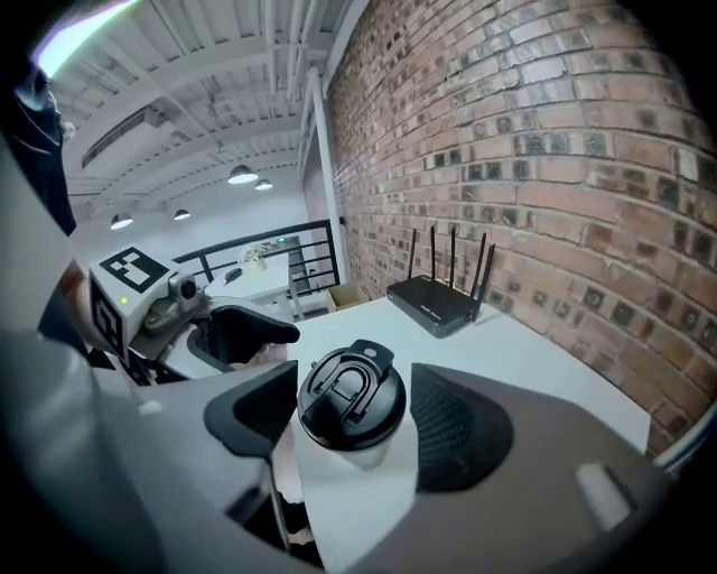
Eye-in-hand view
Query: Check whether point (347, 139) lies at a greater depth than point (225, 169). (yes/no)
Result: no
Query: Check whether point (413, 333) lies at a greater depth than point (427, 409). (yes/no)
Result: yes
Query: Check whether point (271, 279) lies at a greater depth than point (468, 154). (yes/no)
Result: yes
Query: How far is point (234, 193) from where the picture was taken? Answer in meters.
Result: Roughly 3.163 m from the viewpoint.
Query: how far between point (225, 169) and point (413, 333)
Answer in meters.
Result: It's about 4.627 m.
